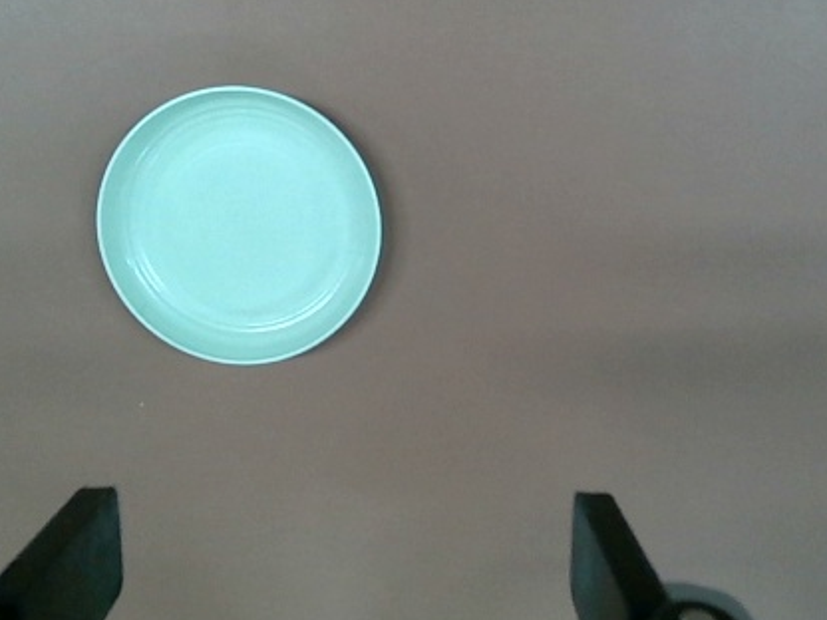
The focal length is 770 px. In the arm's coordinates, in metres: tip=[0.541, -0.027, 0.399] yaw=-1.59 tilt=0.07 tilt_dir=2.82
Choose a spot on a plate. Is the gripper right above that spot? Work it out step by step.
Plate: at (237, 217)
Going straight down, the gripper lands at: (395, 213)
Gap right in the image ≈ -0.114 m
Gap up in the image ≈ -0.001 m
Image right, in the arm's axes = (cos(yaw), sin(yaw)) = (cos(-1.59), sin(-1.59)) = (-0.019, -1.000)
Image up, in the arm's axes = (-sin(yaw), cos(yaw)) = (1.000, -0.019)
Move = gap right × image right + gap up × image up = -0.114 × (-0.019, -1.000) + (-0.001) × (1.000, -0.019) = (0.001, 0.114) m
Target = tip + move = (0.541, -0.027) + (0.001, 0.114) = (0.542, 0.087) m
Distance to move = √(0.001² + 0.114²) = 0.114 m
Lined up (within 0.02 m)? 0.114 ≥ 0.02, so no
